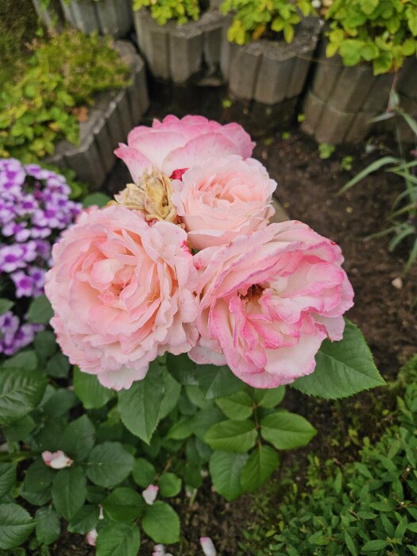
Please report the distance between the lens and the green leaf @ (341, 368).
=> 14.4 inches
is the rose cluster @ (195, 266) more distant from the lens than the spot at pixel (93, 469)
=> No
how far past the spot at pixel (137, 395) is the spot at pixel (260, 407), depth-wise
=> 3.6 inches
camera to the pink rose bloom @ (121, 293) longer than camera to the spot at pixel (252, 425)?
=> No
Work out how far the pink rose bloom @ (121, 293) is from the rose cluster @ (195, 266).
=> 1.6 inches
